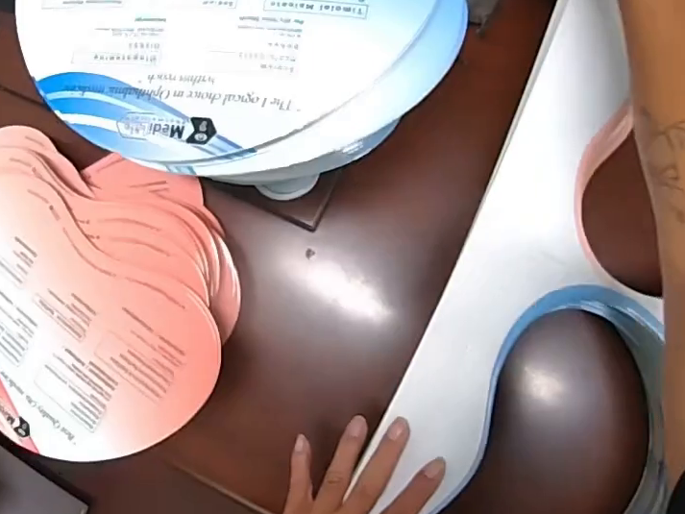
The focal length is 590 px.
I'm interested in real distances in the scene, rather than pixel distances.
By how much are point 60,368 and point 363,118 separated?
323 millimetres

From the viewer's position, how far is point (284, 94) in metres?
0.327

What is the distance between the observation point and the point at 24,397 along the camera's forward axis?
449mm

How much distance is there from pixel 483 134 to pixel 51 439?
1.622ft

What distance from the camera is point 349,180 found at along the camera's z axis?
21.26 inches

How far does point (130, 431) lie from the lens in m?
0.441

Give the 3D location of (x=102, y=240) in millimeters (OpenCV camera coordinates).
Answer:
(-198, -16, 459)

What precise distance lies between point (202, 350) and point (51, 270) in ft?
0.501

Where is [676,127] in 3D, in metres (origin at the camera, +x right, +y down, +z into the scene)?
(0.167, -0.067, 0.257)

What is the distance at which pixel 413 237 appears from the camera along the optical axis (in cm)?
55.0

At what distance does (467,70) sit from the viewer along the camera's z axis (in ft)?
1.812

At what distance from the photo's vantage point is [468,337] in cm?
39.6

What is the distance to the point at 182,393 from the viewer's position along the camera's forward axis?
44.4 centimetres

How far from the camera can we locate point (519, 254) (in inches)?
15.66

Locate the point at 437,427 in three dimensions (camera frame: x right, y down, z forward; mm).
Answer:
(67, 118, 395)
